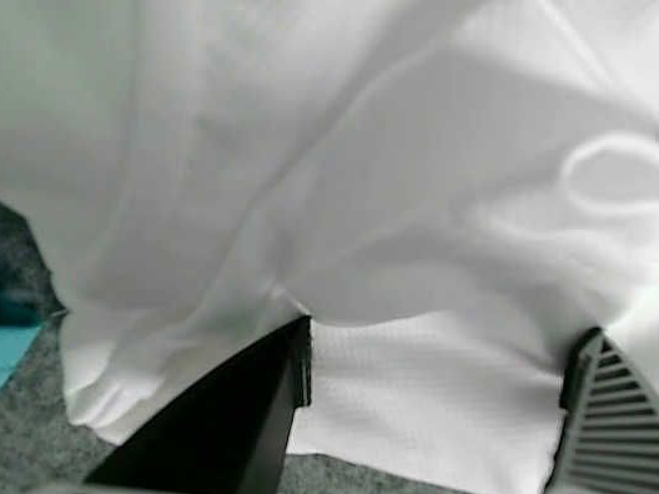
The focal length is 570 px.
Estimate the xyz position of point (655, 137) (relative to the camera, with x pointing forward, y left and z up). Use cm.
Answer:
(11.0, -6.3, 2.1)

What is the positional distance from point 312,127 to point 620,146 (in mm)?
60

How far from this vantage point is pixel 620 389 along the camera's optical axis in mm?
109

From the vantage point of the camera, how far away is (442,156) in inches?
4.45

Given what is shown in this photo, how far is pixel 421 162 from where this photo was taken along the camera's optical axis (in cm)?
11.3

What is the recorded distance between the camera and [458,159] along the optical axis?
113mm

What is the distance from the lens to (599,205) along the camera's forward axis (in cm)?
11.4

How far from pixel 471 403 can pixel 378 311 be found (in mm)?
36

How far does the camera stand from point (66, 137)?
3.91 inches

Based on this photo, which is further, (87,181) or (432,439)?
(432,439)

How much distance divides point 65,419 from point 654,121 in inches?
5.42

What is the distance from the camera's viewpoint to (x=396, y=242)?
0.118 meters

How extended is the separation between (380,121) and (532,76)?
30 mm

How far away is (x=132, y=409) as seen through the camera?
0.131m

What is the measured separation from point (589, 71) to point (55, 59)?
0.313 feet

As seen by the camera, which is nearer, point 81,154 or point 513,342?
point 81,154

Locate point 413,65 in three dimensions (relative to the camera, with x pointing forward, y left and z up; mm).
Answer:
(106, -16, 34)

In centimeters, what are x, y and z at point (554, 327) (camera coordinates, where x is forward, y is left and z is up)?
(13.3, -5.2, -1.9)

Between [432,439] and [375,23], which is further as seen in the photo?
[432,439]

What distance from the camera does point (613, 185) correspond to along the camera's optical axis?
0.370 feet
